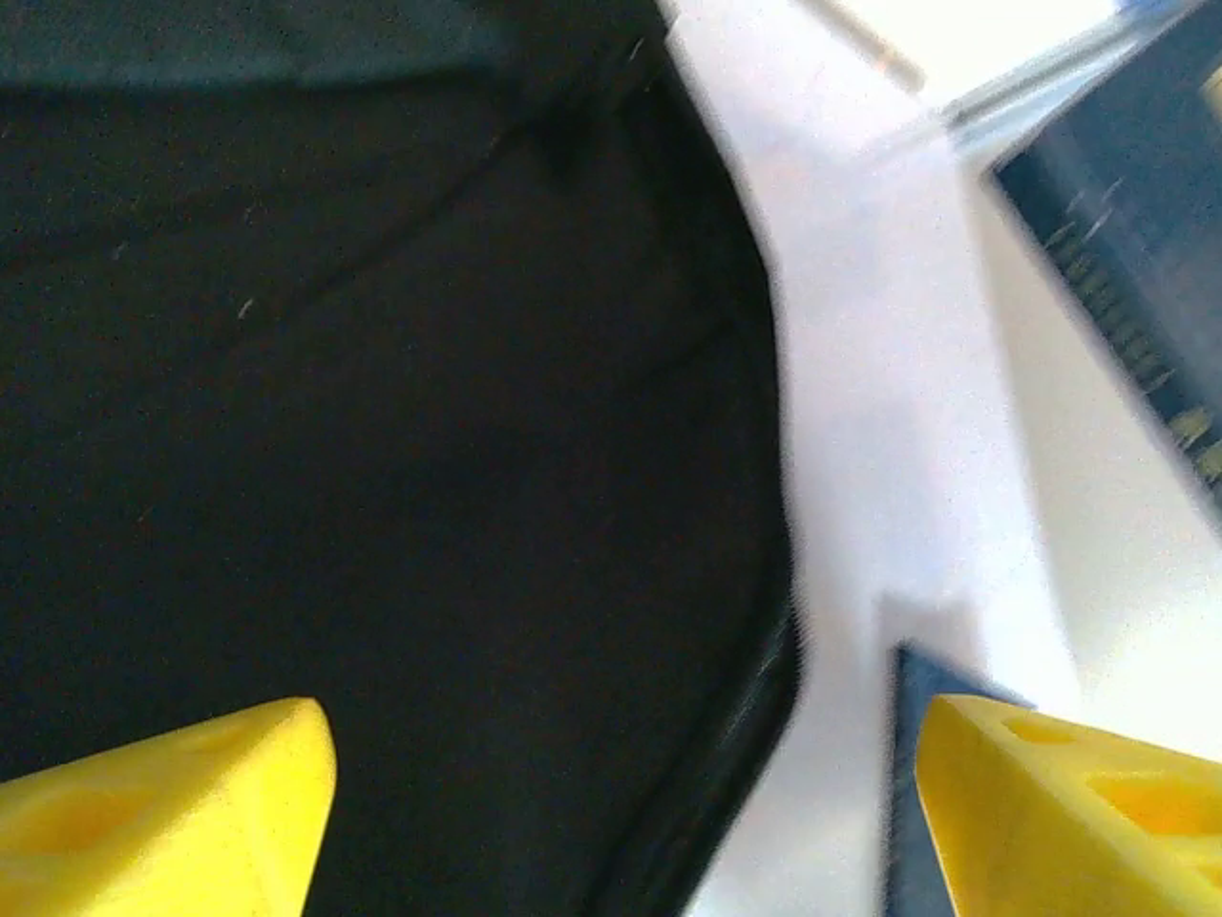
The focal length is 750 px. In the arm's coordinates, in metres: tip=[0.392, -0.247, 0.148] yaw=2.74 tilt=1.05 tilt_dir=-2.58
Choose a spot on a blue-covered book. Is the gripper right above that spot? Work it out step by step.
Blue-covered book: at (1114, 186)
Going straight down, the gripper lands at: (262, 721)
Error right in the image: about 0.070 m
Error up in the image: about 0.089 m
Image right, in the arm's axes = (cos(yaw), sin(yaw)) = (cos(2.74), sin(2.74)) = (-0.920, 0.391)
Image up, in the arm's axes = (-sin(yaw), cos(yaw)) = (-0.391, -0.920)
Move = error right * image right + error up * image up = 0.070 * (-0.920, 0.391) + 0.089 * (-0.391, -0.920) = (-0.099, -0.055) m
New position = tip + move = (0.392, -0.247) + (-0.099, -0.055) = (0.293, -0.302) m
Length of the move = sqrt((-0.099)^2 + (-0.055)^2) = 0.113 m
Lined up (within 0.02 m)? 0.113 >= 0.02, so no
